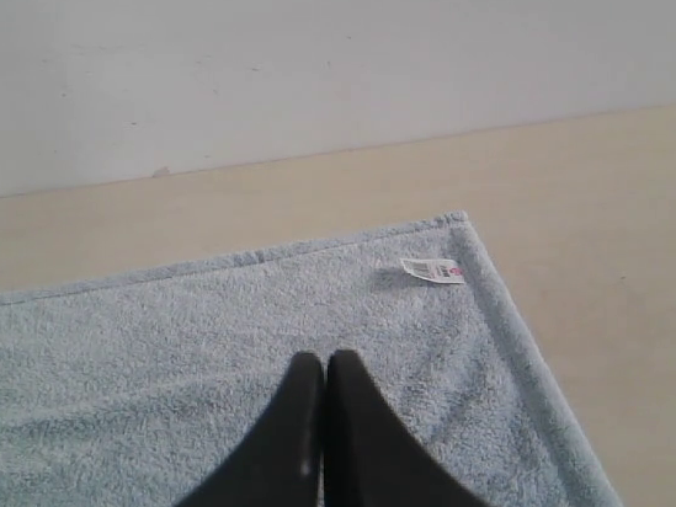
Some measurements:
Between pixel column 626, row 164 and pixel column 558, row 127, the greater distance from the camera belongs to pixel column 558, row 127.
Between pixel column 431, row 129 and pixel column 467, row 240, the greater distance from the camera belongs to pixel column 431, row 129.
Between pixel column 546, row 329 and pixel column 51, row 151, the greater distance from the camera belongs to pixel column 51, row 151.
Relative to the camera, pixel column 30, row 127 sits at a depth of 671 mm.
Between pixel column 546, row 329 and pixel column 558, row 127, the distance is 337 mm.
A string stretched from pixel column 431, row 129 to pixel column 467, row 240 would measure 228 mm.
